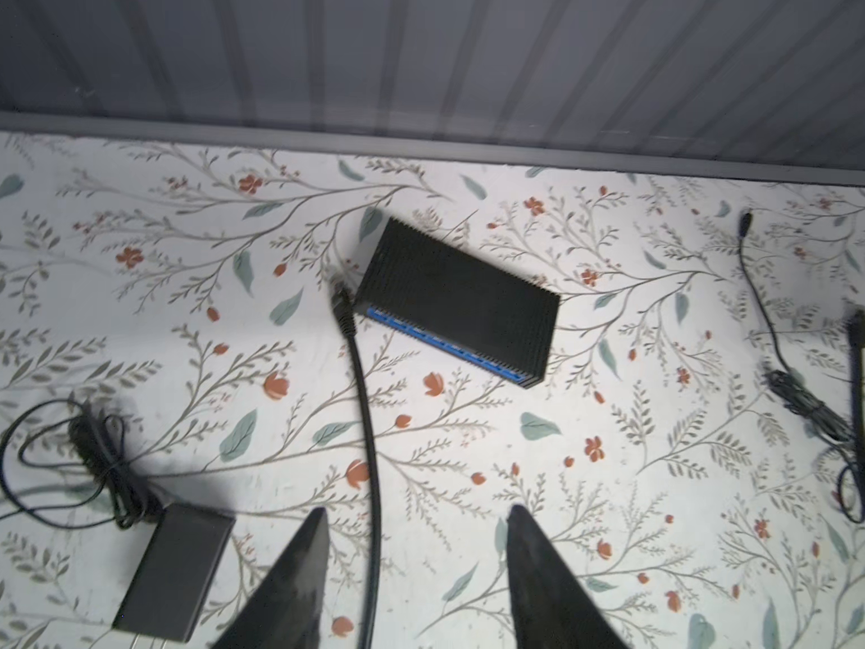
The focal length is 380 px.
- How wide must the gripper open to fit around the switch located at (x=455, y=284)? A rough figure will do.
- 0.07 meters
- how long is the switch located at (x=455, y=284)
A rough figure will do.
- 0.14 meters
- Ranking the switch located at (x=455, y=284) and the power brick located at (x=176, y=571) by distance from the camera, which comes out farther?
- The switch
